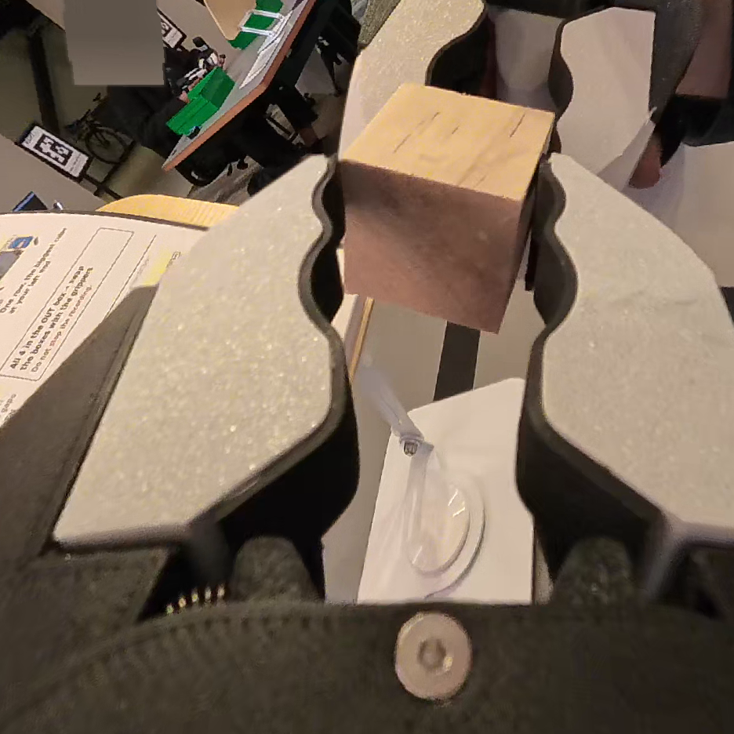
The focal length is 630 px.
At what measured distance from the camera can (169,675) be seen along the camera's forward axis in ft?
0.186

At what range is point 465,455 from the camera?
0.534 meters

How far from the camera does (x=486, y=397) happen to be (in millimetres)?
544

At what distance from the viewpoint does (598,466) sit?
6.9 centimetres

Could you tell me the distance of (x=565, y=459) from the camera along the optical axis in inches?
2.77

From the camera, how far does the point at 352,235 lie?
138 millimetres

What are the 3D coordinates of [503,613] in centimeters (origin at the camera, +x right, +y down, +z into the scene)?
(1.2, 1.9, 5.7)

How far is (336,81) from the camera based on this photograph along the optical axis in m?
3.968

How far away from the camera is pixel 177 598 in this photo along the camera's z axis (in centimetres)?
7.1

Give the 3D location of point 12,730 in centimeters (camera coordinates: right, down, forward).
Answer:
(-2.4, 2.4, 5.6)

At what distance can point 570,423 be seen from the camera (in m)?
0.073
